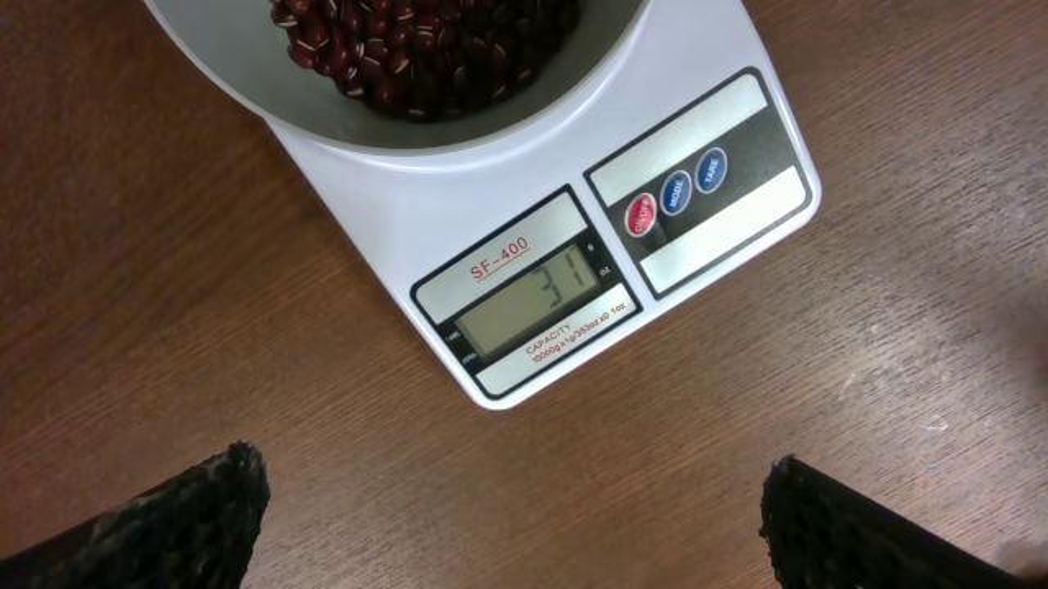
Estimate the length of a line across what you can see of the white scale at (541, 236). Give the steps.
Real size ≈ 15.3 cm
Edges: (376, 273), (761, 42)
Size in the image = √((761 - 376)² + (273 - 42)²) = 449 px
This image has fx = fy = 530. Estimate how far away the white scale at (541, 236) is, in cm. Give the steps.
Distance = focal length · real size / size in the image = 530 · 15.3 / 449 = 18.1 cm
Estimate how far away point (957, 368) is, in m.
0.23
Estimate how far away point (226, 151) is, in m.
0.20
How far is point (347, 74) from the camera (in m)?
0.15
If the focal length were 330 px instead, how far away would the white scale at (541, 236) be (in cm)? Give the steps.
Distance = focal length · real size / size in the image = 330 · 15.3 / 449 = 11.2 cm
